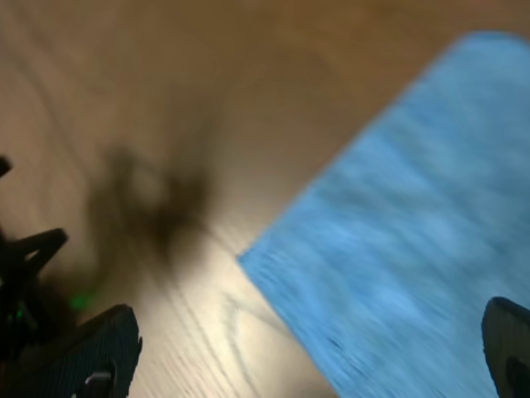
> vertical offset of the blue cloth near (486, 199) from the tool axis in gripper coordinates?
48 mm down
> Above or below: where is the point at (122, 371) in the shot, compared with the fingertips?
below
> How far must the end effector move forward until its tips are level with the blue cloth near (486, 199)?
187 mm
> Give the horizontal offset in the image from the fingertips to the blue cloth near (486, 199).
145 mm right
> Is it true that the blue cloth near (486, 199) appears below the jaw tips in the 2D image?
no
